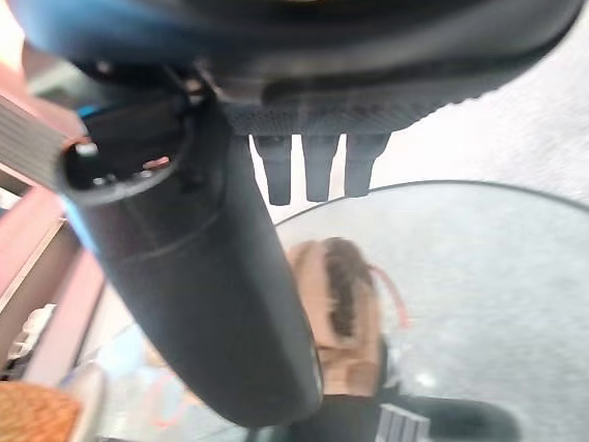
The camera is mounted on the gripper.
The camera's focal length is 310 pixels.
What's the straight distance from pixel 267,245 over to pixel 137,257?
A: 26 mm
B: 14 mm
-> A: 26 mm
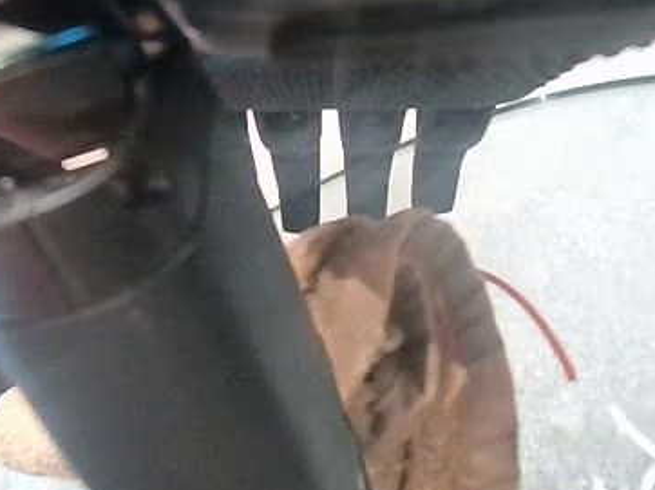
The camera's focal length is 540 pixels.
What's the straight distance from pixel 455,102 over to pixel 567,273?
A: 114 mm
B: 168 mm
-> A: 114 mm
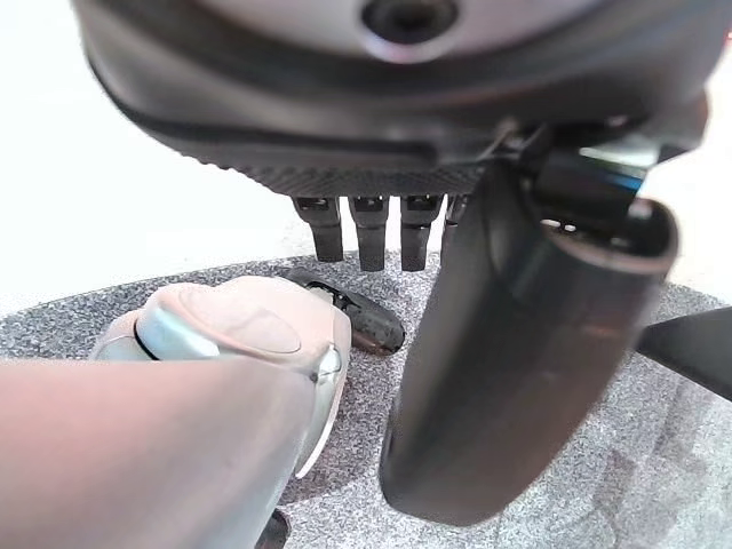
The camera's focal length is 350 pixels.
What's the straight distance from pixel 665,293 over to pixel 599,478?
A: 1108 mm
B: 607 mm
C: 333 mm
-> C: 333 mm
